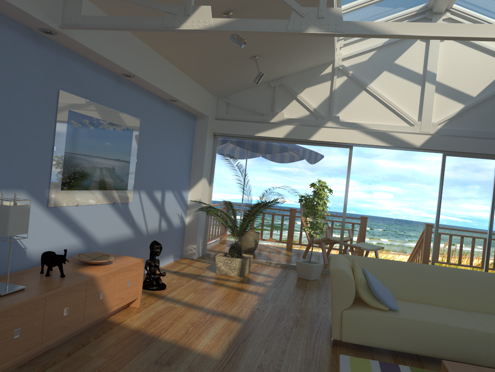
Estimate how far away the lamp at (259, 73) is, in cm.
554.7
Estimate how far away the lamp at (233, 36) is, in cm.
417.6
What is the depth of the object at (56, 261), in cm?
308.6
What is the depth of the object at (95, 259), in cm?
362.1
